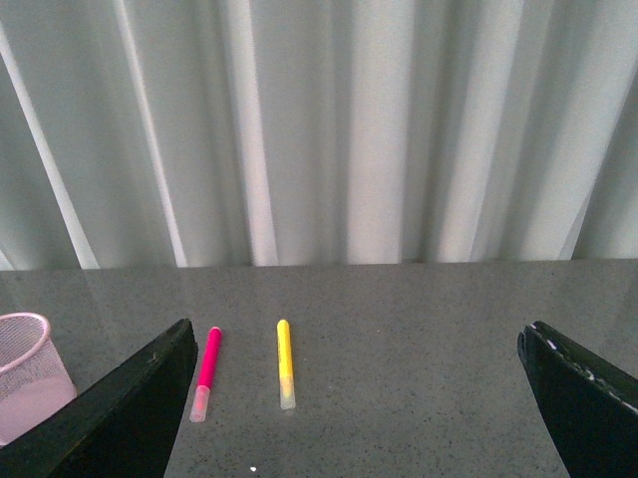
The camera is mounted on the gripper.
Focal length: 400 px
In camera terms, does the TCP go up or down to point at the pink pen?
down
lateral offset of the pink pen from the gripper fingers, in centimetres?
left by 13.4 centimetres
In this picture, how far from the camera is the pink pen, in centimetres?
41.7 centimetres
